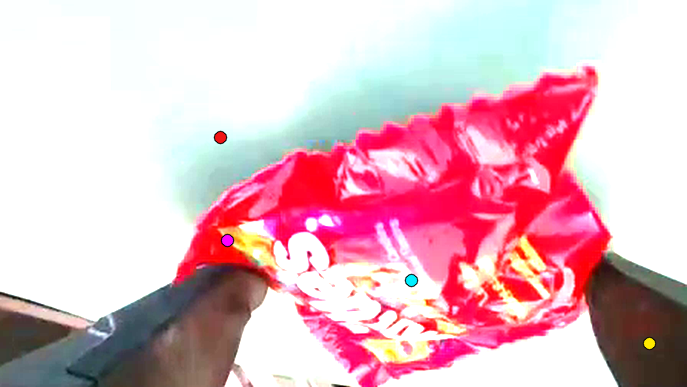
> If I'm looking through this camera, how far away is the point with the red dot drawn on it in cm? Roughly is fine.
about 9 centimeters
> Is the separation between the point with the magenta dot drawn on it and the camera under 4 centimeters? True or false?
false
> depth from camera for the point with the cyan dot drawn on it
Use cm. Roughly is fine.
about 9 centimeters
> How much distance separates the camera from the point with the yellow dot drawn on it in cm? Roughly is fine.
about 8 centimeters
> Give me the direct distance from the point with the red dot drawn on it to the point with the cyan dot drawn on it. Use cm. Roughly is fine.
about 4 centimeters
